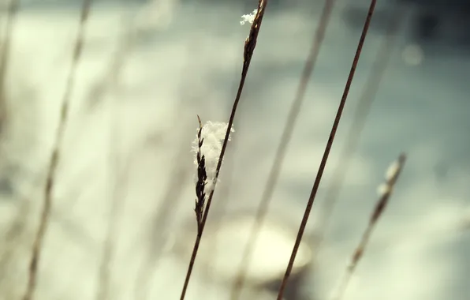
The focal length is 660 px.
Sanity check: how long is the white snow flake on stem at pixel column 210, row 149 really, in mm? Around 19 mm long.
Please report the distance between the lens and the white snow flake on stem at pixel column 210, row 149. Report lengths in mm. About 171 mm.
